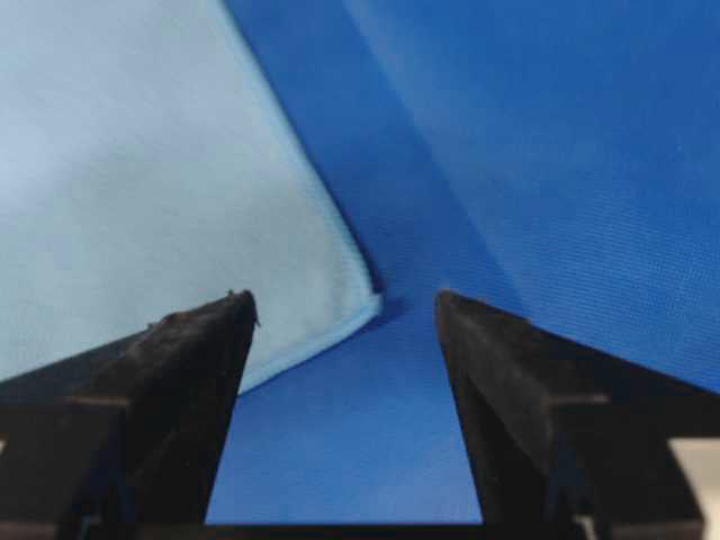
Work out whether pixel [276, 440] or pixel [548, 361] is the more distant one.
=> pixel [276, 440]
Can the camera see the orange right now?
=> Nope
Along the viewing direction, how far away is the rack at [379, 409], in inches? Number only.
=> Not visible
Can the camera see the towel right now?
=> Yep
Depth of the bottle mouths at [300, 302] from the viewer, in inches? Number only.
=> No bottle mouths in view
